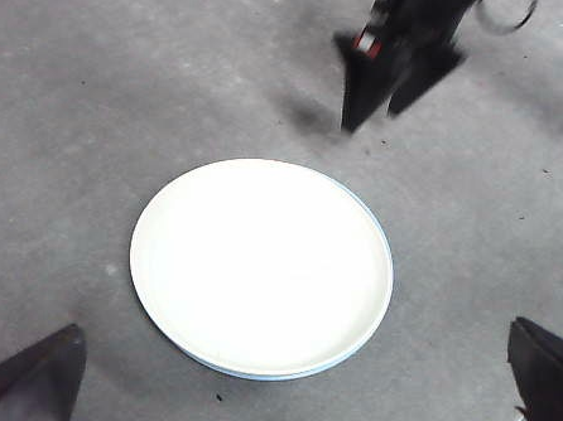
Operator: If the picture stays fixed, which way must the frame move to put the blue plate @ <381, 243> in the centre, left or right?
Robot: Right
Operator: Which way should the camera turn, right or left, for the blue plate @ <381, 243> to still be visible after whatever is at the centre of the current view has left the frame?
Robot: Right
